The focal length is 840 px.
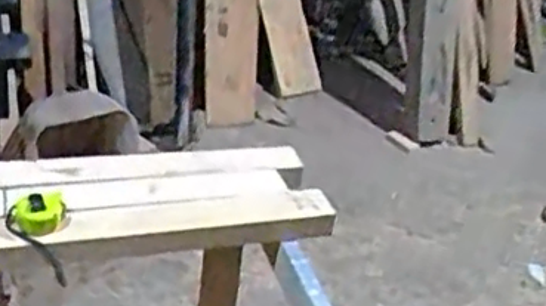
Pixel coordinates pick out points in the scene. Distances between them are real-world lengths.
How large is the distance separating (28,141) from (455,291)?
1.41 m

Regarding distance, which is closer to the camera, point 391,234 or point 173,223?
point 173,223

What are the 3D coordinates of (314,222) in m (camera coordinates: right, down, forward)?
(0.055, 0.094, 1.149)

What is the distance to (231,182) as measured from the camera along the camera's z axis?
1.19 meters

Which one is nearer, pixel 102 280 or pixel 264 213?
pixel 264 213

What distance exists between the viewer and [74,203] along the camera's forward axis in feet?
3.72

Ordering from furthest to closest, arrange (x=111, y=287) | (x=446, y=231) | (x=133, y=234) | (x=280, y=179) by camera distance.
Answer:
(x=446, y=231) → (x=111, y=287) → (x=280, y=179) → (x=133, y=234)

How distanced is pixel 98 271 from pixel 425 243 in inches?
39.23

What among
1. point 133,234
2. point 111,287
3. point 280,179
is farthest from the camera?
point 111,287

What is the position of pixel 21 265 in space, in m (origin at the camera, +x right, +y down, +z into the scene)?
(-0.664, 0.298, 2.168)

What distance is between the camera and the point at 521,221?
2743 millimetres

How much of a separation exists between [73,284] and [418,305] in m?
0.92

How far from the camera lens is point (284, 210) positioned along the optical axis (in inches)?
46.11

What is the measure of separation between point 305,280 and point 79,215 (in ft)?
1.01

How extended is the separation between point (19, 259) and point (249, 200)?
3.945ft

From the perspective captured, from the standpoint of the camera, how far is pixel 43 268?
2.19 metres

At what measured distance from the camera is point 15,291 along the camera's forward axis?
212.6 cm

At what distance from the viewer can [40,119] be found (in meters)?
2.81

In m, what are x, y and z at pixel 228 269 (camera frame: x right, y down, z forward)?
(-0.078, 0.206, 1.484)

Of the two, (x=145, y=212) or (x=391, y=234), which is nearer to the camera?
(x=145, y=212)

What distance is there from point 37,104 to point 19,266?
2.701ft

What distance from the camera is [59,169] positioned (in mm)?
1230

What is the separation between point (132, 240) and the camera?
107.3 centimetres
